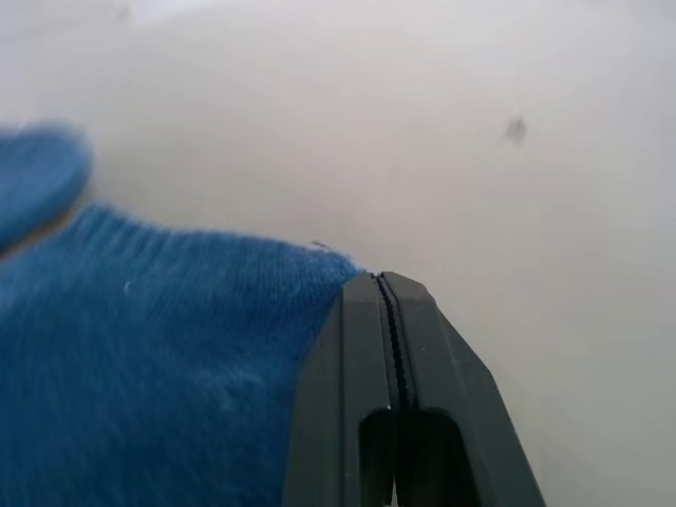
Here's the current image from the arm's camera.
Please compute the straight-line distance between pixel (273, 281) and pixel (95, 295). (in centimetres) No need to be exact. 5 cm.
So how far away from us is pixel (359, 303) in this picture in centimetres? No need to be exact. 7 cm.
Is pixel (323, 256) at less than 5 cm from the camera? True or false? False.
